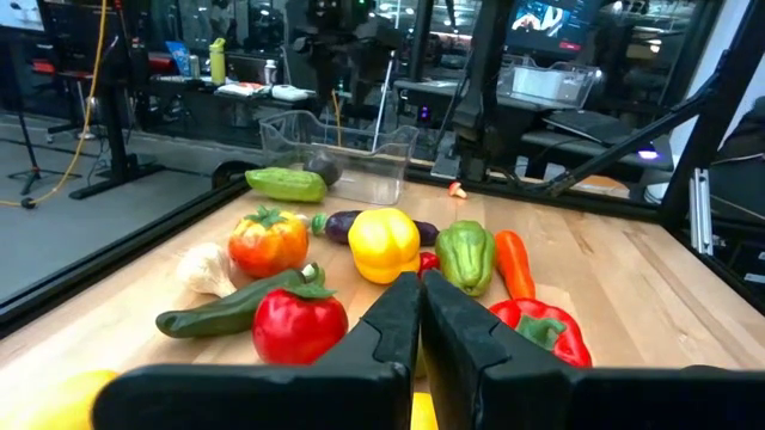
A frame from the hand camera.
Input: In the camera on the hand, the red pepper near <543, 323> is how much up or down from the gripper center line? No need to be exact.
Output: down: 10 cm
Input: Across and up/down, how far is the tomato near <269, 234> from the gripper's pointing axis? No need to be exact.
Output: left: 13 cm, then down: 9 cm
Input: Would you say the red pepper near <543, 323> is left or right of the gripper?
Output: right
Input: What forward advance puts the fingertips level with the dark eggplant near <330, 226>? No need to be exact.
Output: 36 cm
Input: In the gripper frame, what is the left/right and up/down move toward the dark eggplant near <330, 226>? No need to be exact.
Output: left: 8 cm, then down: 12 cm
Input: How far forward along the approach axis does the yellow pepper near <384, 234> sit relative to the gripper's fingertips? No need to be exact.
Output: 28 cm
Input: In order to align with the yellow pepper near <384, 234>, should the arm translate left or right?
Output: left
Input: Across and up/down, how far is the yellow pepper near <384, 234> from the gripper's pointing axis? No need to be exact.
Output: left: 1 cm, then down: 10 cm
